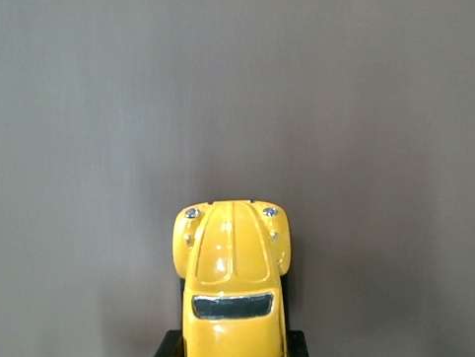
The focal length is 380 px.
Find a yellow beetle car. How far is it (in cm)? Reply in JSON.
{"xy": [230, 244], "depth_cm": 13.6}
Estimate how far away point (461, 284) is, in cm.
18.0
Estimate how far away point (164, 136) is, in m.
0.164
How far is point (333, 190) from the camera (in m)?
0.172
